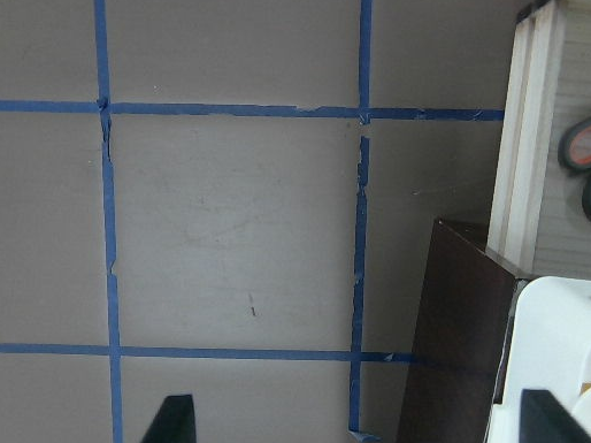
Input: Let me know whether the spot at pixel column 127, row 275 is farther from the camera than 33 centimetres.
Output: yes
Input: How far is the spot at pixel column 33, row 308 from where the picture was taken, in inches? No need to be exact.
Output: 21 inches
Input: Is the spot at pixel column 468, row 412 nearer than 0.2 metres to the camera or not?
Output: no
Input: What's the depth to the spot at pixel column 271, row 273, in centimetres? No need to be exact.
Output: 52 centimetres
